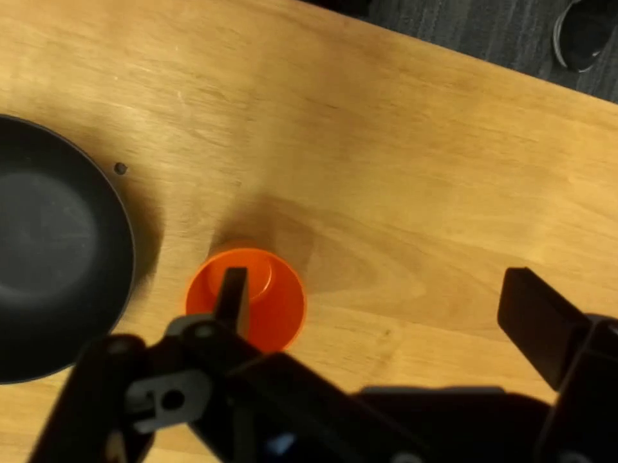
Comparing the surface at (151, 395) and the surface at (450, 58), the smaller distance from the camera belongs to the surface at (151, 395).
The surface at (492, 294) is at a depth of 41.7 centimetres.
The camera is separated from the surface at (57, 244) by 34.6 centimetres.
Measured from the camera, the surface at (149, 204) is 35.4 centimetres away.
